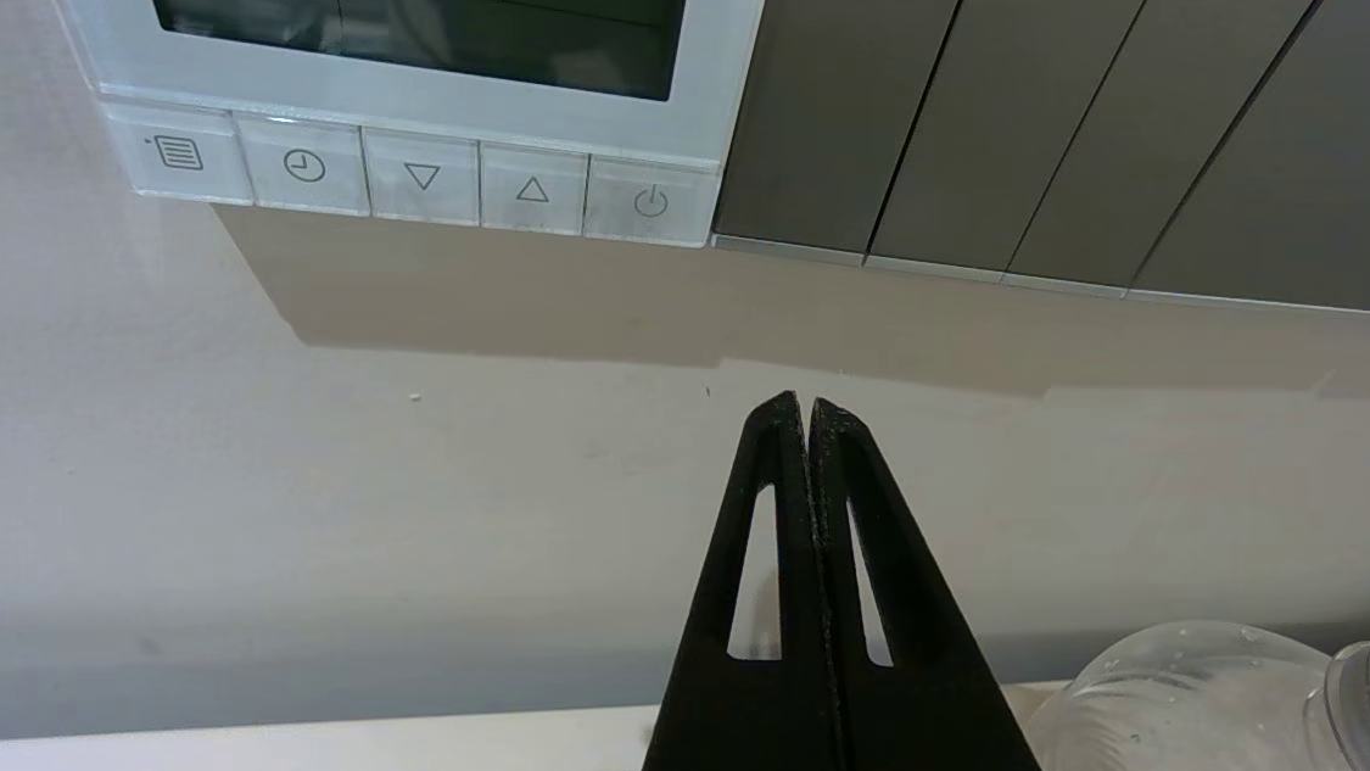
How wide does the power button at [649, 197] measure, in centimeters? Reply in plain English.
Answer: In reality, the power button at [649, 197] is 1.3 centimeters wide.
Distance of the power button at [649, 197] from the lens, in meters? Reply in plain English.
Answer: The depth of the power button at [649, 197] is 0.126 meters.
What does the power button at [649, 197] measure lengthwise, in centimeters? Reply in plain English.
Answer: Measured end to end, the power button at [649, 197] is approximately 2.0 centimeters.
